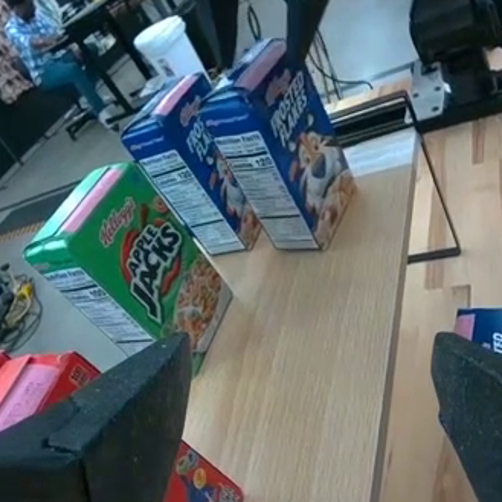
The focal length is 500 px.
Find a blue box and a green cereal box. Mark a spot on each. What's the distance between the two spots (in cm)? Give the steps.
Blue box: at (261, 112), depth ~ 29.5 cm
Green cereal box: at (113, 249), depth ~ 27.4 cm
Gap in the image plane ~ 11.6 cm
Depth gap = 29.5 - 27.4 = 2.1 cm
Straight-line distance = sqrt(gap in the image plane**2 + depth gap**2) = sqrt(11.6**2 + 2.1**2) = 11.8 cm
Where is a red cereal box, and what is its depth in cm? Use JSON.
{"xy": [205, 496], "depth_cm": 21.6}
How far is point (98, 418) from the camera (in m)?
0.067
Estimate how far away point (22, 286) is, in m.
3.055
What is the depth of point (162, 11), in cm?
443.9
